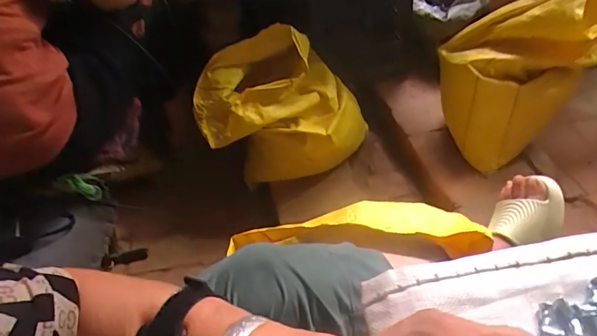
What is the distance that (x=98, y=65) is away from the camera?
87.2cm

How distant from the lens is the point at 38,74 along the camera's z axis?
0.719 m

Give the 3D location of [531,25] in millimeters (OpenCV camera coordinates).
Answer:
(494, -301, 927)

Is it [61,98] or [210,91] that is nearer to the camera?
[61,98]

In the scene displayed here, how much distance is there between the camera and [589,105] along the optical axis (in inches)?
55.50

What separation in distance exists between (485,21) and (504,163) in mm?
332

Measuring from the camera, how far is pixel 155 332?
0.277 meters

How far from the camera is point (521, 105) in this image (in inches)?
38.16

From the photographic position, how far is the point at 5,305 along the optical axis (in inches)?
10.14

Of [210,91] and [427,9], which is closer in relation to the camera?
[210,91]

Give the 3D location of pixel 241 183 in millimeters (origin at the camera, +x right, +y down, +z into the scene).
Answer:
(-154, 41, 1171)

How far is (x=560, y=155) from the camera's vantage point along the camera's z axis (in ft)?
3.382

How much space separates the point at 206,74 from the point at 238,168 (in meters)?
0.269

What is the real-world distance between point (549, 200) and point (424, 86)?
68.2cm

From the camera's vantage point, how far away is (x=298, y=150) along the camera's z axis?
3.371 ft

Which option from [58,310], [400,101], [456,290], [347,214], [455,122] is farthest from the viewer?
[400,101]

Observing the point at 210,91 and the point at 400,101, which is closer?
the point at 210,91

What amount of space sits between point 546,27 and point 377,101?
18.86 inches

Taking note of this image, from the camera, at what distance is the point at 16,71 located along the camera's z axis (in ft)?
2.281

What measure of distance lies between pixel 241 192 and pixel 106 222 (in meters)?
0.386

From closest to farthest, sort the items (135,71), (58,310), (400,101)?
(58,310) < (135,71) < (400,101)

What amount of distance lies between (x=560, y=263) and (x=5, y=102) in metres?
0.768

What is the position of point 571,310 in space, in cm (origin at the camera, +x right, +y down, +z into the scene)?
(18.8, 9.8, 30.0)
